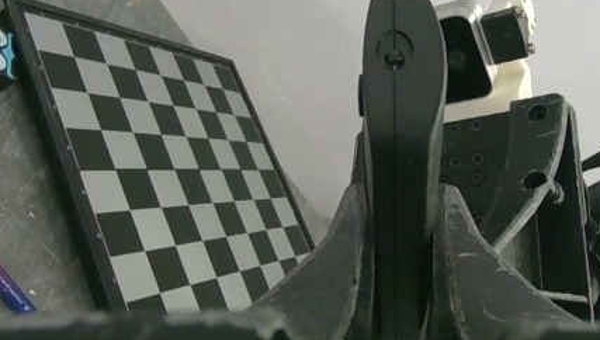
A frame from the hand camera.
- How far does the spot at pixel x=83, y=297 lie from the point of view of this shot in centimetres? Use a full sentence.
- The distance between the lens and the spot at pixel x=83, y=297 is 47.7 cm.
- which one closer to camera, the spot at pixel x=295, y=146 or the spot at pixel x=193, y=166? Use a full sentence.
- Between the spot at pixel x=295, y=146 and the spot at pixel x=193, y=166, the one that comes first in depth is the spot at pixel x=193, y=166.
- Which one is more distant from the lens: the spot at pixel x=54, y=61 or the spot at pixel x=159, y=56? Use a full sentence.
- Between the spot at pixel x=54, y=61 and the spot at pixel x=159, y=56, the object deeper in the scene is the spot at pixel x=159, y=56.
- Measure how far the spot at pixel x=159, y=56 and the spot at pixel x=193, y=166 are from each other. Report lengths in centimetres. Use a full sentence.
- The real-world distance between the spot at pixel x=159, y=56 and the spot at pixel x=193, y=166 is approximately 12.8 cm.
